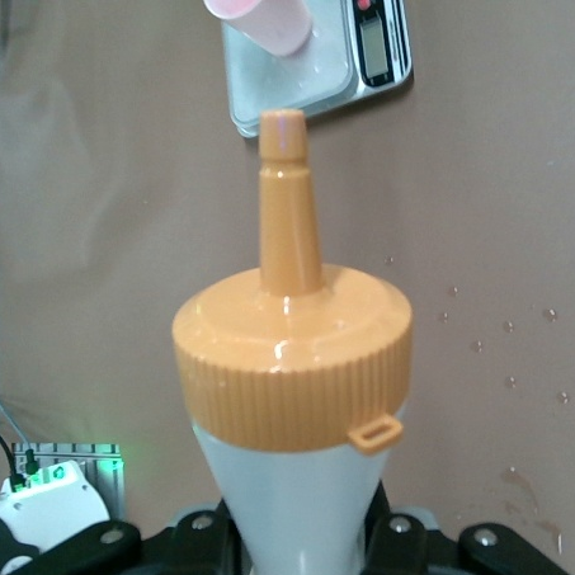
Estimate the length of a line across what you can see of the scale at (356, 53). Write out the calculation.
Real size ≈ 19.8 cm
Edges: (228, 83), (407, 31)
Size in the image = sqrt((407 - 228)^2 + (83 - 31)^2) = 186 px
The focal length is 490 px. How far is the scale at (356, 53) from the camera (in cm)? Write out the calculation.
Distance from the camera = focal length * real size / size in the image = 490 * 19.8 / 186 = 52.2 cm
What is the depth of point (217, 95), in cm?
58.7
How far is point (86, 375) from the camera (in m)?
0.664
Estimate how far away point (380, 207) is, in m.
0.490
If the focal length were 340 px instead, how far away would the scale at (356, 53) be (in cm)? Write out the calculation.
Distance from the camera = focal length * real size / size in the image = 340 * 19.8 / 186 = 36.2 cm
